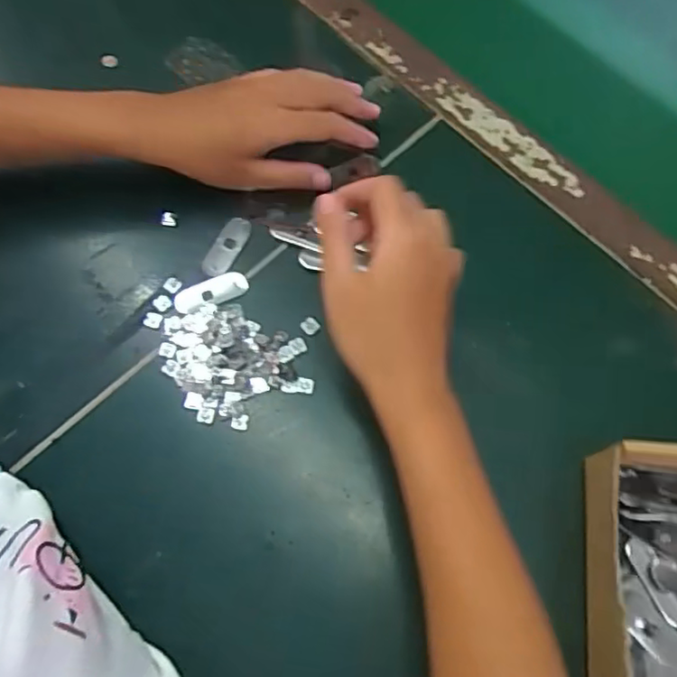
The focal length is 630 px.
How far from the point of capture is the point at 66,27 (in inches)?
23.52

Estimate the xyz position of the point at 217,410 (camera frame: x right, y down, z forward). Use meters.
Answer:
(-0.079, 0.047, 0.407)

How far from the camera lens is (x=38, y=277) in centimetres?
43.7

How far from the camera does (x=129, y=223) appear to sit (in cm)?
45.1

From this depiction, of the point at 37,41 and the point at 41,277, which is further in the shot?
the point at 37,41

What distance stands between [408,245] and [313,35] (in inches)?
10.81

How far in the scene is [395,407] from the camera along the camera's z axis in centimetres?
32.6

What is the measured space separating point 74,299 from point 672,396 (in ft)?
1.361

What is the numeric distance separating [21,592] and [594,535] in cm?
29.0

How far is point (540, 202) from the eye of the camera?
18.21 inches

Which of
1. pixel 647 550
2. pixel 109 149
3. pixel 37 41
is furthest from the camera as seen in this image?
pixel 37 41

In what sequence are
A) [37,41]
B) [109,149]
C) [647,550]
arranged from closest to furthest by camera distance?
[647,550], [109,149], [37,41]

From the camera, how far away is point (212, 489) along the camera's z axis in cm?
39.6

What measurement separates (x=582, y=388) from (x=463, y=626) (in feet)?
0.643

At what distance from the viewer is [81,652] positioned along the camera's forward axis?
0.273 meters

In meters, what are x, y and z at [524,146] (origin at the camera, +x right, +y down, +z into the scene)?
(0.144, -0.148, 0.486)

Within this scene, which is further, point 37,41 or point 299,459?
point 37,41

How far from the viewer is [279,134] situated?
42.1 cm

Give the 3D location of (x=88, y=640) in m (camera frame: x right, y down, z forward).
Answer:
(-0.113, 0.137, 0.284)

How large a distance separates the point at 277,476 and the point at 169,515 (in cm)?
7.1

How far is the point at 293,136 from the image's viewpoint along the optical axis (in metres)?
0.427

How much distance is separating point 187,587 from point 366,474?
12.6 centimetres

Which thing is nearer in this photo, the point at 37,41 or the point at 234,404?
the point at 234,404
